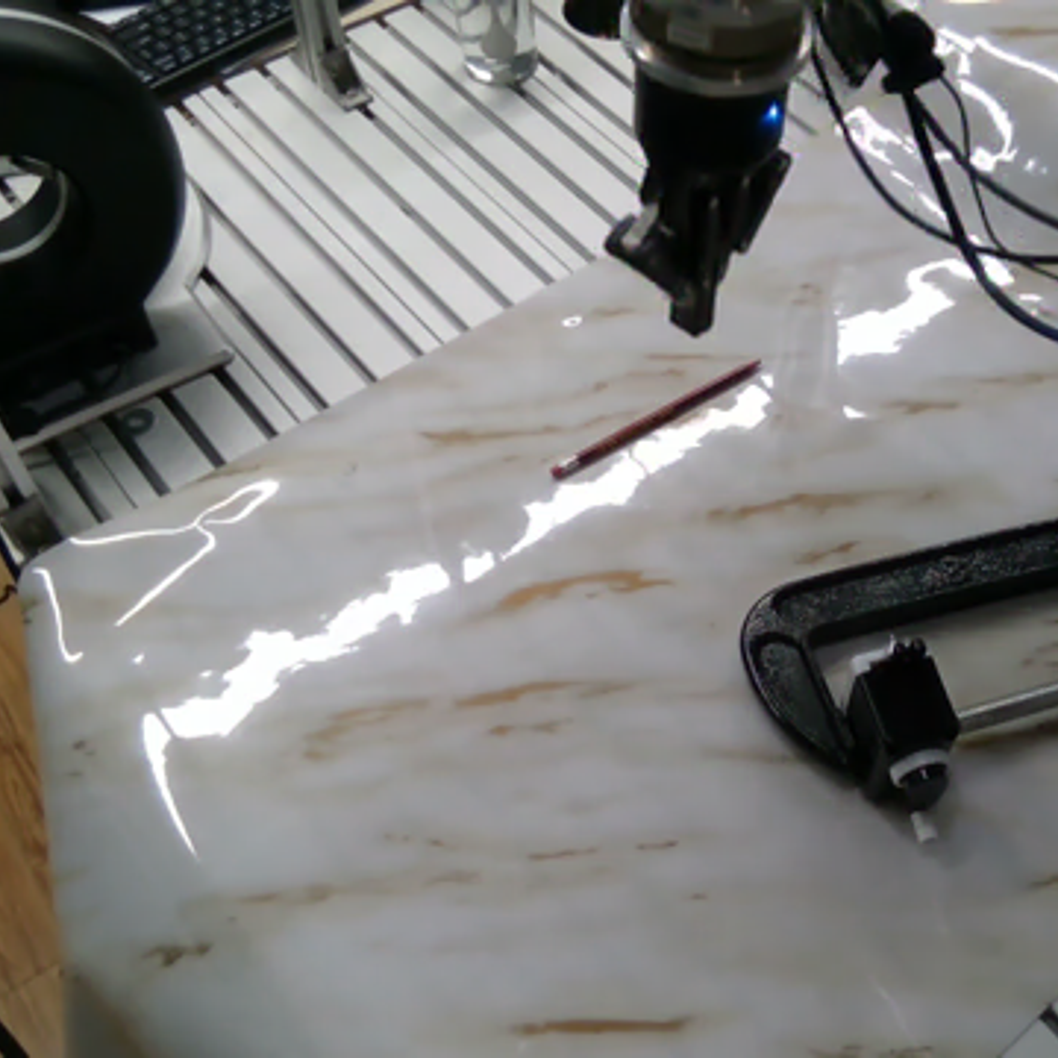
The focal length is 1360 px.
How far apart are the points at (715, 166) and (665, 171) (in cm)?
2.5
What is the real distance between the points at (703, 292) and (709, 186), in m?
0.076
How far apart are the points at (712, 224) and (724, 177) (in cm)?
2.4
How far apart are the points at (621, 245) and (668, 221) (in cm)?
2.9
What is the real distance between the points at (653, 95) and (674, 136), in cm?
2.1
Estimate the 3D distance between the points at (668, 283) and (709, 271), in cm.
4.6
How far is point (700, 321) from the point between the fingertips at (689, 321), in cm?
1.5
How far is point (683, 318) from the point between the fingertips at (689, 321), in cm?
2.1
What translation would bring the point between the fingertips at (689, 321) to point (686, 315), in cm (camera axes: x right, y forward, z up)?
-0.1, -2.1, 0.0
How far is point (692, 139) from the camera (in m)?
0.636
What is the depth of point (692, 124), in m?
0.630
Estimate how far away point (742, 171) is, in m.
0.687
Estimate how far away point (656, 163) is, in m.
0.654
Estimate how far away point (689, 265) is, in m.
0.716
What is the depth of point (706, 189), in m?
0.674
